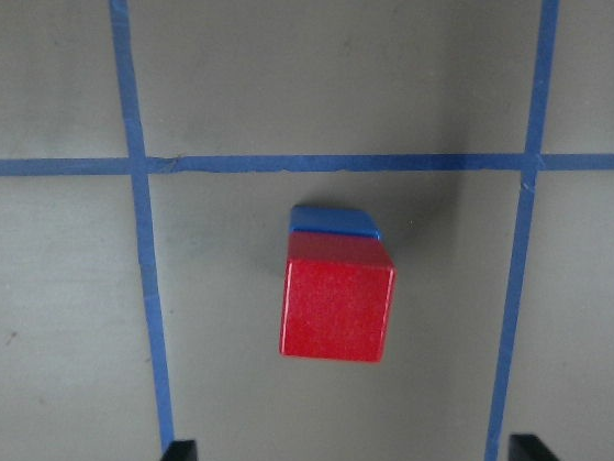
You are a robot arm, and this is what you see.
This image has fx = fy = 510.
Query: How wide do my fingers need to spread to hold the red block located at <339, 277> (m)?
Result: 0.05m
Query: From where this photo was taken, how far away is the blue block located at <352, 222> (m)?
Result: Its depth is about 0.29m.
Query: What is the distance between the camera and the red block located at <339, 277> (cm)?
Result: Roughly 23cm.
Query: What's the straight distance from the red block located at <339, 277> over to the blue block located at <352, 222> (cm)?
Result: About 6cm, straight-line.
